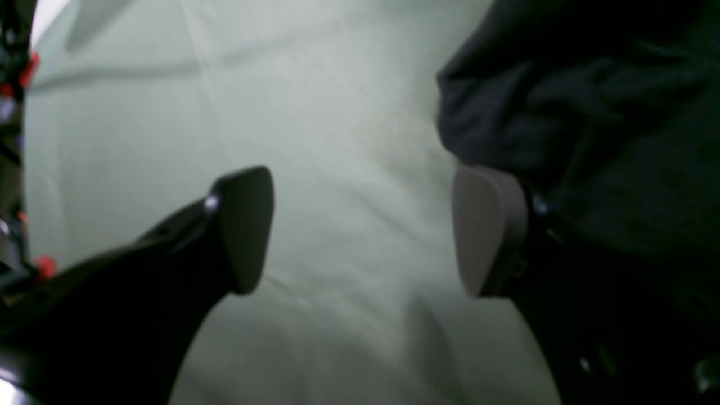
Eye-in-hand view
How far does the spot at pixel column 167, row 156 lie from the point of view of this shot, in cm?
30.6cm from the camera.

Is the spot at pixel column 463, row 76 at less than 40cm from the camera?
Yep.

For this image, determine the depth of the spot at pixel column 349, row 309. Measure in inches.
About 8.3in.

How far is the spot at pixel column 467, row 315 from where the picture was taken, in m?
Looks like 0.182m.

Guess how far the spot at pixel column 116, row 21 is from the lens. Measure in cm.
Somewhere near 37.5cm.

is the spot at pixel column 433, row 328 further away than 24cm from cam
Nope.

